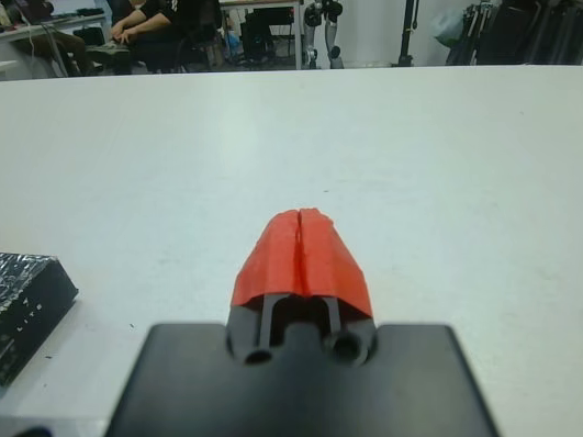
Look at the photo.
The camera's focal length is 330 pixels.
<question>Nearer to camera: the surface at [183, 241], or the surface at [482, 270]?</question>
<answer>The surface at [482, 270].</answer>
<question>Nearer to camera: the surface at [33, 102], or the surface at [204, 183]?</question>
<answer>The surface at [204, 183].</answer>
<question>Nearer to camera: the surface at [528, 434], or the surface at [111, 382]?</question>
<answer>The surface at [528, 434].</answer>
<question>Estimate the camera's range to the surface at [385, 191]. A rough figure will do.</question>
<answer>Around 24 cm.</answer>
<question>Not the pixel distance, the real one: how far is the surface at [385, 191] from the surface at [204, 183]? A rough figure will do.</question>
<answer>Around 14 cm.</answer>
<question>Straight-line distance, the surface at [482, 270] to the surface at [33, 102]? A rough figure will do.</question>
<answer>Around 65 cm.</answer>
